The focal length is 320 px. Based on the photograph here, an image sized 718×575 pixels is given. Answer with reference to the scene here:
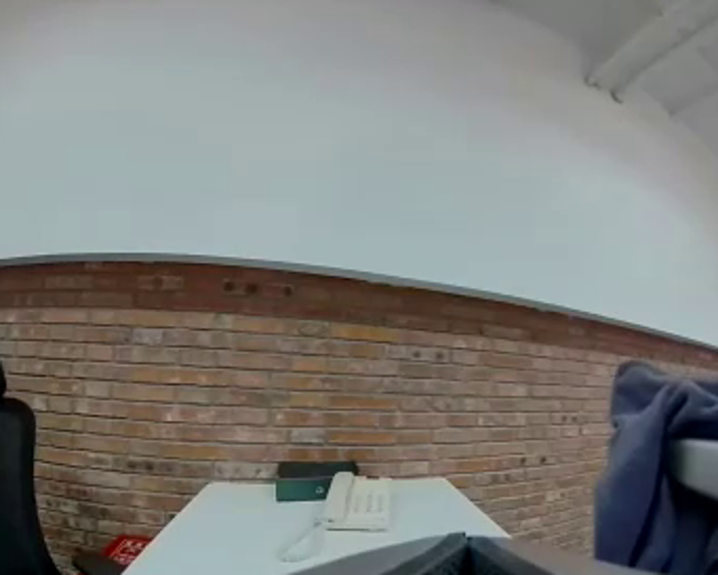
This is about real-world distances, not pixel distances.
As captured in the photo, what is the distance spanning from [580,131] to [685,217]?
92.7 centimetres

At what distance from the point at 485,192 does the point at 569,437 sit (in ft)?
3.599

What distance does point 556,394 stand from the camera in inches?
43.60

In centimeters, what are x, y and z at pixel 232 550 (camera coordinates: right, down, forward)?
(-30.3, 50.3, 52.8)

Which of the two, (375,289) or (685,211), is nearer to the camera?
(375,289)

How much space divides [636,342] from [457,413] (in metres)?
1.115

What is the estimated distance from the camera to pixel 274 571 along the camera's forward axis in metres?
0.455

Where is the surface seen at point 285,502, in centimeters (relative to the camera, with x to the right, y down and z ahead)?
(-24.6, 57.8, 79.3)

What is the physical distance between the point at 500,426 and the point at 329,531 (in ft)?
2.522

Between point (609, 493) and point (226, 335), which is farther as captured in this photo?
point (226, 335)

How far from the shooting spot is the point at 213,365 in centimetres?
104.0

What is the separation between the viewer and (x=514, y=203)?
45.15 inches

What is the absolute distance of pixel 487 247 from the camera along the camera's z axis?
1083 millimetres

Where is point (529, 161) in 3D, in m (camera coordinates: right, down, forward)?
(0.659, -0.564, 1.210)

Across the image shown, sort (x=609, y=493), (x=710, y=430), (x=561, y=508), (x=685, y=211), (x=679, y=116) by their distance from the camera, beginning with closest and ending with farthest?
(x=710, y=430) < (x=609, y=493) < (x=561, y=508) < (x=685, y=211) < (x=679, y=116)

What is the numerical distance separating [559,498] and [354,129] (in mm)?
1692

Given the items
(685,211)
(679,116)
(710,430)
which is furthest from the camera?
(679,116)

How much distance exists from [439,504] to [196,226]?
1.086 m

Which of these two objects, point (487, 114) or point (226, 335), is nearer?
point (226, 335)

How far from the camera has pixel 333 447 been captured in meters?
0.993

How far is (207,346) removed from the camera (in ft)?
3.462

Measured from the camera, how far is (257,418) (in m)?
1.005

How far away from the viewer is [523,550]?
0.066m
